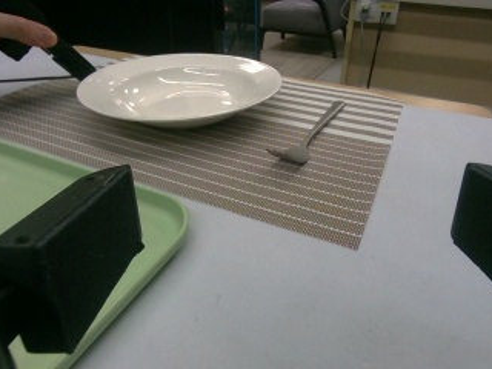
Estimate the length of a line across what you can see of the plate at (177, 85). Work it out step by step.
Physical span ≈ 20.1 cm
Edges: (77, 90), (279, 90)
Apparent span = 279 - 77 = 202 px
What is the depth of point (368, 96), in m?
0.439
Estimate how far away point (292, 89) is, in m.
0.451
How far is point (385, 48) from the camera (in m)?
1.404
